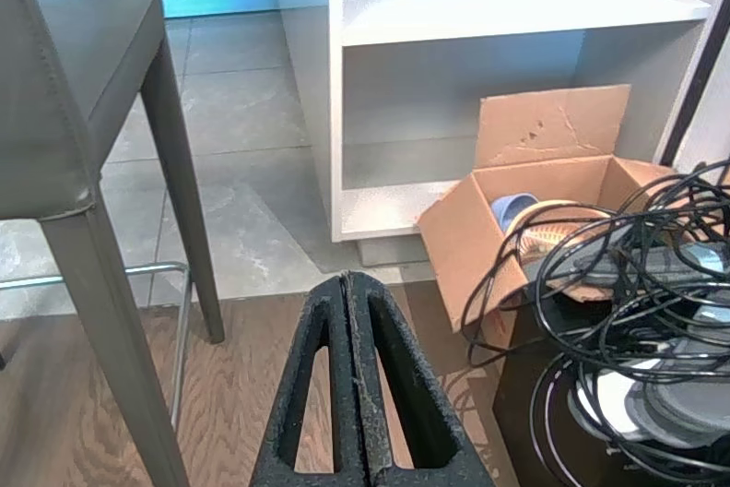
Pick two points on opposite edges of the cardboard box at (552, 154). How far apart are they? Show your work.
Actual size ≈ 39.7 cm
Endpoints: (427, 251), (628, 96)
Size in pixels = sqrt((628 - 427)^2 + (251 - 96)^2) = 254 px
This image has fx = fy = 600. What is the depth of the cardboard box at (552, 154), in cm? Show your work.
Distance = focal length * actual size / size in pixels = 600 * 39.7 / 254 = 93.8 cm
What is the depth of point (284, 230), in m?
1.30
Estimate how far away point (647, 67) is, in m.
1.01
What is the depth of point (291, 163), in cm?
150.6
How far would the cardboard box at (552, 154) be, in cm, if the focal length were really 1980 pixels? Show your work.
Distance = focal length * actual size / size in pixels = 1980 * 39.7 / 254 = 309.5 cm
